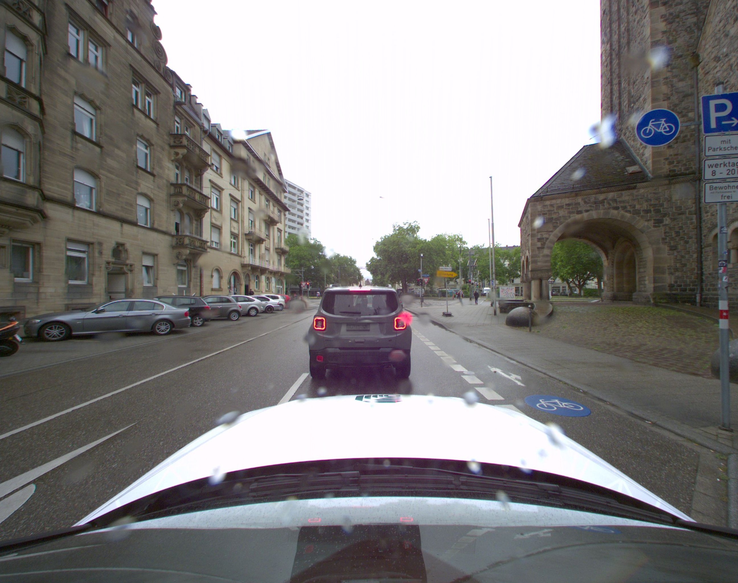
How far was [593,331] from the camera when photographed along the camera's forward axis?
8971 millimetres

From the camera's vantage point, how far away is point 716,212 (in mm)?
12243

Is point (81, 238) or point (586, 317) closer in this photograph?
point (586, 317)

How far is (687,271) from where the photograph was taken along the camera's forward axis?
13.5 metres

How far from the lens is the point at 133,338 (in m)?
10.0

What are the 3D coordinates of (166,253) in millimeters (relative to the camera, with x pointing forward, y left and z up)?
(19353, 14531, 2492)

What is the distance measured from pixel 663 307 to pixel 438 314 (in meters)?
10.7

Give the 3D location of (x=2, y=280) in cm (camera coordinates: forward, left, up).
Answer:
(1070, 1442, 37)

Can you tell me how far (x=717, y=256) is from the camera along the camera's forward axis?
494 inches

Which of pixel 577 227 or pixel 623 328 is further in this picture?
pixel 577 227

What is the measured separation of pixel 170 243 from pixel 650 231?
29.1m

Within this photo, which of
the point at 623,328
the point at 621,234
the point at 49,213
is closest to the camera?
the point at 623,328

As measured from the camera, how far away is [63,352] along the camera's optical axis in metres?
7.61

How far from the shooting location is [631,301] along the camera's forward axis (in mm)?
16934

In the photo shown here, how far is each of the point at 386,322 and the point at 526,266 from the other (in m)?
18.0

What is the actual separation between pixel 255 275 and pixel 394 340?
33375 mm

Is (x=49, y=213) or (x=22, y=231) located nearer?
(x=22, y=231)

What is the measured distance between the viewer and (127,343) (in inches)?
363

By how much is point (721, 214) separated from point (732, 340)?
496 inches

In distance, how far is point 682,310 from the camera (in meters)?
11.7

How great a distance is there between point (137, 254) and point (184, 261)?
466 cm

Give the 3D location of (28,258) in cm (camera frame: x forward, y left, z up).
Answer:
(1205, 1510, 133)

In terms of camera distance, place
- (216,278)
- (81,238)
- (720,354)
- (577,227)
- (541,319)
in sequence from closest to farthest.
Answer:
(720,354) → (541,319) → (81,238) → (577,227) → (216,278)
